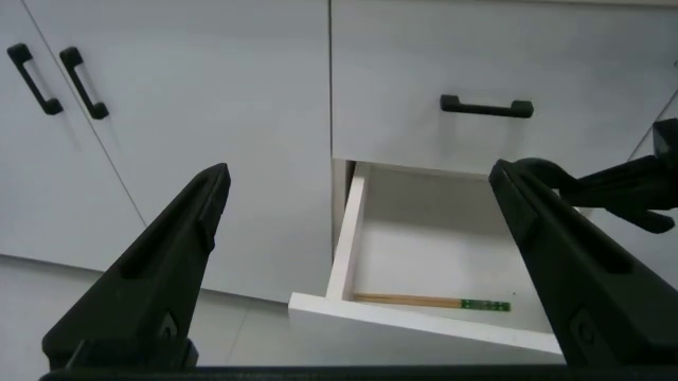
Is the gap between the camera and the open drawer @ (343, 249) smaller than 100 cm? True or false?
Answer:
true
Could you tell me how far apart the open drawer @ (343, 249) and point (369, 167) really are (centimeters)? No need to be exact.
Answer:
16
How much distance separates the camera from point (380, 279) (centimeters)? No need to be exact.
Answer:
56
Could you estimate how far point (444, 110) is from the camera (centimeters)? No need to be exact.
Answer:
41
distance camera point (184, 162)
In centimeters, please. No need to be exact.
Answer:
56
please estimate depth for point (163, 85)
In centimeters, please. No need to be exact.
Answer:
48
